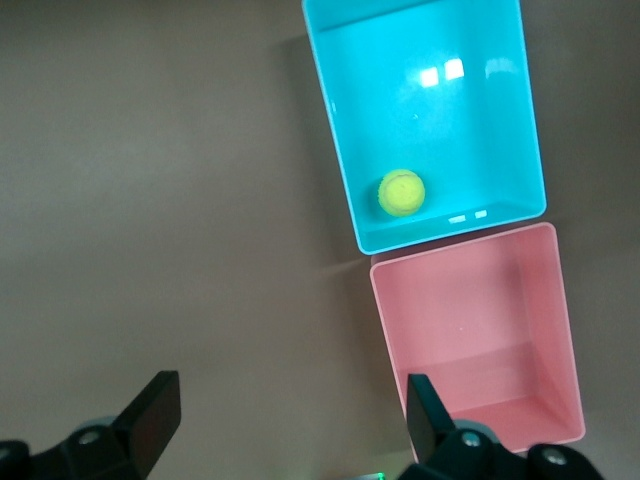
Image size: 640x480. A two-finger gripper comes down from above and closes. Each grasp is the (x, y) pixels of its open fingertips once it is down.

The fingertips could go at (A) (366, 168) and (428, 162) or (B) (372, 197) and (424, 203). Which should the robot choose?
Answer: B

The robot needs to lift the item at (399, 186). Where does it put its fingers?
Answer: [[373, 194], [426, 190]]

